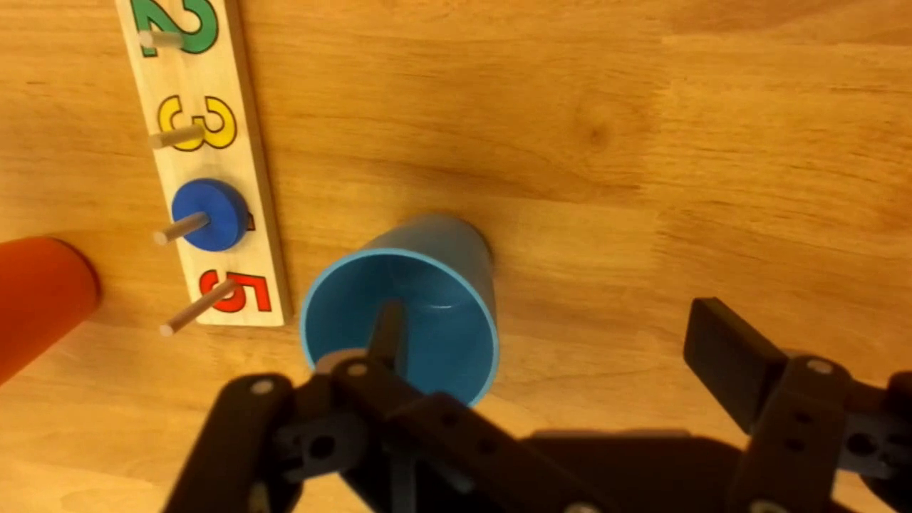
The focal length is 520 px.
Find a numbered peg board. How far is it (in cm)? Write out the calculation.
Position in the image: (214, 163)
Opposite edges: (157, 170), (263, 151)
Size in the image = sqrt((263 - 157)^2 + (170 - 151)^2) = 108 px
Physical size: about 5.7 cm
Depth = focal length * physical size / size in the image = 520 * 5.7 / 108 = 27.4 cm
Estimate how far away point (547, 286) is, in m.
0.267
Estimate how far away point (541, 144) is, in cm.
24.2
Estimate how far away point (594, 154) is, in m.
0.240
